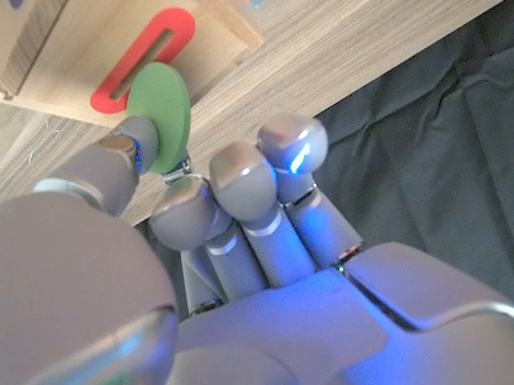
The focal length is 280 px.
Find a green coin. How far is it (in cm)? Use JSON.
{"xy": [158, 93], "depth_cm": 11.4}
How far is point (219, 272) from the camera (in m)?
0.131
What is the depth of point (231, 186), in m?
0.084
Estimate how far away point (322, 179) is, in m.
0.495
